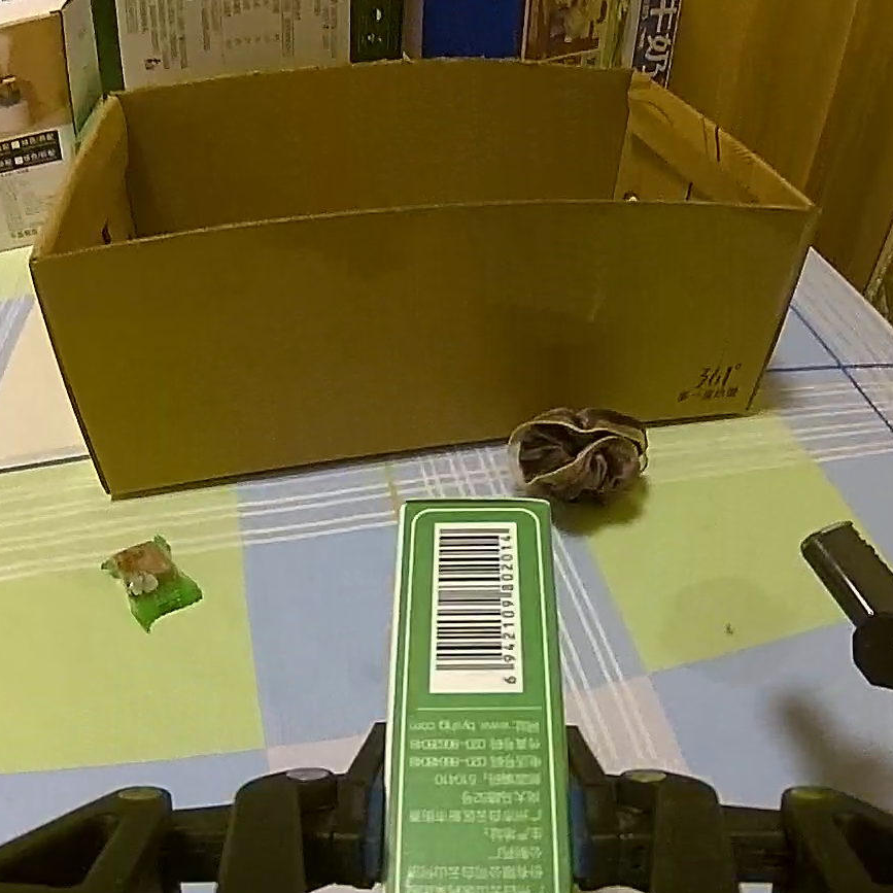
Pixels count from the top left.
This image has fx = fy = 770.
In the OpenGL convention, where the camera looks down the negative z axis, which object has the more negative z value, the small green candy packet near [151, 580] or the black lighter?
The small green candy packet
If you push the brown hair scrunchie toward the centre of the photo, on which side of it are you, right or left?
Right
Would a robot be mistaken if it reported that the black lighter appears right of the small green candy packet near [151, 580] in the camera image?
No
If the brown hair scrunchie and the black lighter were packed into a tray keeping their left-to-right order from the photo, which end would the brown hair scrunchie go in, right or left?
Left
